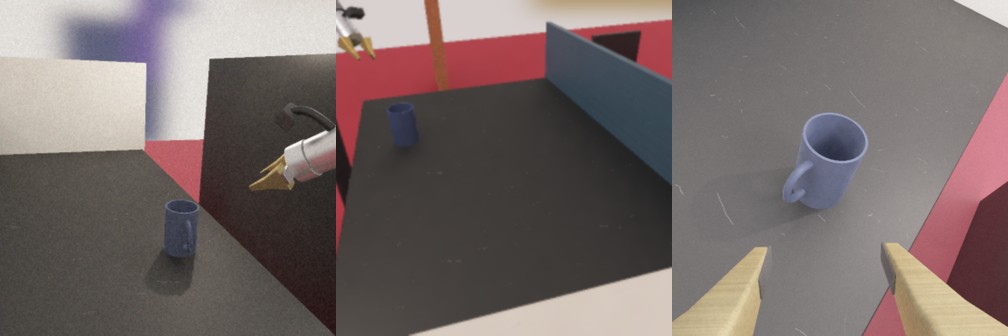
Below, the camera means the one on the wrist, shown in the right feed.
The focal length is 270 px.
Prompt: Estimate the distance from the camera to the mug seen at 824,171. Roughly is fine.
Response: 12 in

Prompt: What's the length of the vector from the mug seen at 824,171 to the spot at pixel 969,21? Roughly is fine.
Response: 35 in

Prompt: Camera-to-spot at pixel 853,260 range? Roughly is fine.
Response: 13 in

